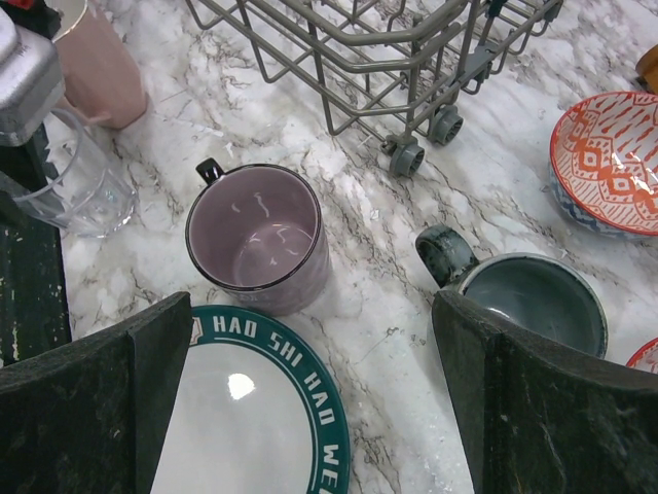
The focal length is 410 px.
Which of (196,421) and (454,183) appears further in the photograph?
(454,183)

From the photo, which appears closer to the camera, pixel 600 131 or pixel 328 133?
pixel 600 131

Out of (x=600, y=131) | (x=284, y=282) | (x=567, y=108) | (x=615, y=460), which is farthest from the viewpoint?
(x=567, y=108)

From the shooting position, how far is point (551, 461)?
0.241ft

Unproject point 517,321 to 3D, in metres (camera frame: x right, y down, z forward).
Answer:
(0.132, 0.051, 0.284)

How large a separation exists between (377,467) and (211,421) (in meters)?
0.121

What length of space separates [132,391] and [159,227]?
28.8cm

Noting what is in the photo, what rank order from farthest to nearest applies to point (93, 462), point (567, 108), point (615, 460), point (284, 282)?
point (567, 108) > point (284, 282) > point (93, 462) > point (615, 460)

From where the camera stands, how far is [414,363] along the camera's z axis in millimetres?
297

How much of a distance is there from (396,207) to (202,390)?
0.693 feet

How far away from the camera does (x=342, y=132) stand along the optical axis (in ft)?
1.255

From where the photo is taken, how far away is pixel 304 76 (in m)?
0.310

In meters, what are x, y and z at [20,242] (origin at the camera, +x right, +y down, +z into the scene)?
(-0.292, -0.006, 0.376)

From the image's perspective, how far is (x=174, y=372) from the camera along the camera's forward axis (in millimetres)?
131

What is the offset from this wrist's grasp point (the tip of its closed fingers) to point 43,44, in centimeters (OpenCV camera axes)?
(-10.3, -9.6, 0.3)

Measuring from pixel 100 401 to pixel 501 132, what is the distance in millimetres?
371

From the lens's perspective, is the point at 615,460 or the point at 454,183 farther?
the point at 454,183

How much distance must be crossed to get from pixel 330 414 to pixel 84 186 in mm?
253

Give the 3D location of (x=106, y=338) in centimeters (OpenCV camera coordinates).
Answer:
(-5.5, 2.2, 9.9)

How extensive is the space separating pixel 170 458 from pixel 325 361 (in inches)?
4.99

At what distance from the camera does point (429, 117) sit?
0.342m

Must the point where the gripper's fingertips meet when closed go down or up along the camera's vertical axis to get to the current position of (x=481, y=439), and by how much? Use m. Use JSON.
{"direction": "down", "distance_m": 0.031}

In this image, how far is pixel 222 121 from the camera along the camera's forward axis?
1.322 ft

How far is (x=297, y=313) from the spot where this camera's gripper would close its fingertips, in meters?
0.176

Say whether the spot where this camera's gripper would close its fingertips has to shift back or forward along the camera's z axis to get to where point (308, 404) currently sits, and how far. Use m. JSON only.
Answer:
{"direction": "forward", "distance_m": 0.128}

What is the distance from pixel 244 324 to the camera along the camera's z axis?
29.7 centimetres

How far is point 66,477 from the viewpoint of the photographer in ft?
0.251
